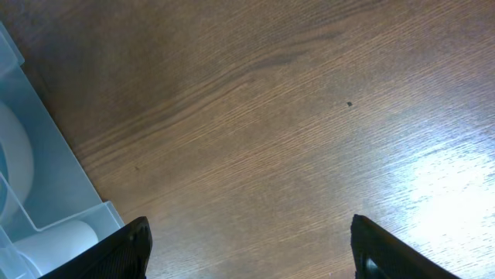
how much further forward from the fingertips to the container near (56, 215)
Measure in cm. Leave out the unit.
19.2

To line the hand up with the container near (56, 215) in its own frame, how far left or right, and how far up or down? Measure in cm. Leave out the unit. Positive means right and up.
[-26.0, -16.6]

